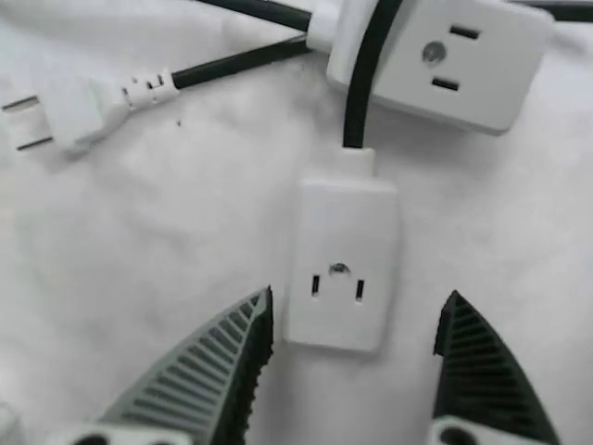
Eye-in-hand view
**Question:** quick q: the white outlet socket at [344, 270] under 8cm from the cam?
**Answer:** no

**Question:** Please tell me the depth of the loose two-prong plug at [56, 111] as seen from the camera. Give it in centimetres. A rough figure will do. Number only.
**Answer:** 12

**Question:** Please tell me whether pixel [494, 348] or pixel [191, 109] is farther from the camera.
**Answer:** pixel [191, 109]

